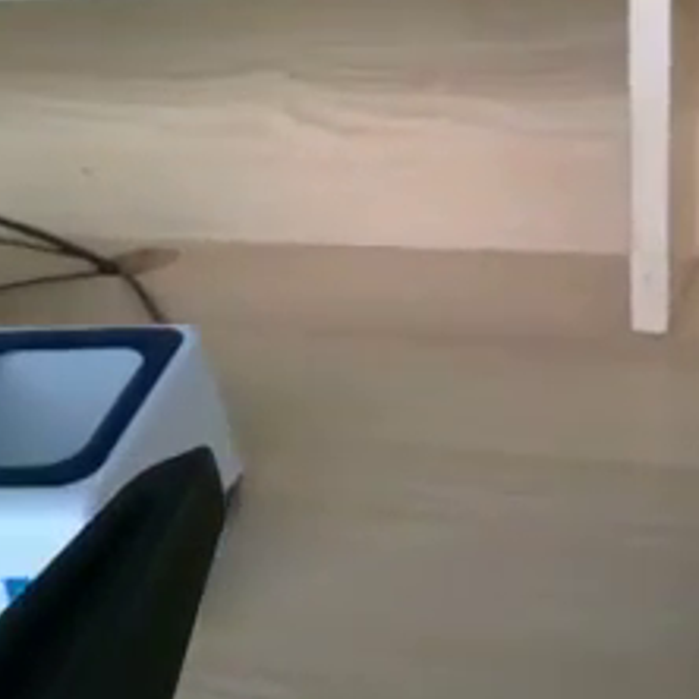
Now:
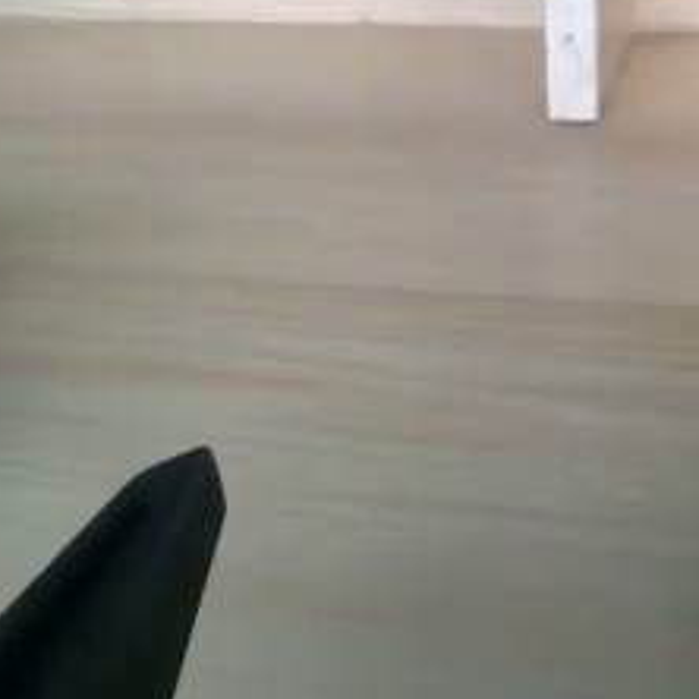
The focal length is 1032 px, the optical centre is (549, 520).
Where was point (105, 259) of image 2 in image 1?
[324, 432]
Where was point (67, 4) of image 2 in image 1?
[272, 235]
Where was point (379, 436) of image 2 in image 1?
[525, 556]
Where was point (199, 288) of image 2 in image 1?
[393, 453]
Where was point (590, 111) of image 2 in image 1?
[662, 326]
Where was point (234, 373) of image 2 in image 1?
[424, 513]
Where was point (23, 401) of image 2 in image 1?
[287, 530]
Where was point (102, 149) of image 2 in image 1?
[309, 349]
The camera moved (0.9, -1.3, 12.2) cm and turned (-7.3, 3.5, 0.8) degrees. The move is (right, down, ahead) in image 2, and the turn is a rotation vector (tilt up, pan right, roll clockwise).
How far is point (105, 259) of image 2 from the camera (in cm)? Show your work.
Same point in image 1: (324, 432)
Lens distortion: small
Without the rotation = (324, 432) rotated by (7.3, -3.5, -0.8) degrees = (250, 299)
Parallax in x = 250 - 105 = 145 px
Pixels from centre = 250 - 549 = -299 px
Depth = (focal length × move right - pixels from centre × move ahead) / parallax = (1032 × 0.9 - (-299) × 12.2) / 145 = (928.8 - (-3647.8)) / 145 = 4576.6 / 145 = 31.6 cm
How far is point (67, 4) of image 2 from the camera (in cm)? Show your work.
Same point in image 1: (272, 235)
Lens distortion: small
Without the rotation = (272, 235) rotated by (7.3, -3.5, -0.8) degrees = (184, 85)
Parallax in x = 184 - 67 = 117 px
Pixels from centre = 184 - 549 = -365 px
Depth = (focal length × move right - pixels from centre × move ahead) / parallax = (1032 × 0.9 - (-365) × 12.2) / 117 = (928.8 - (-4453)) / 117 = 5381.8 / 117 = 46.0 cm
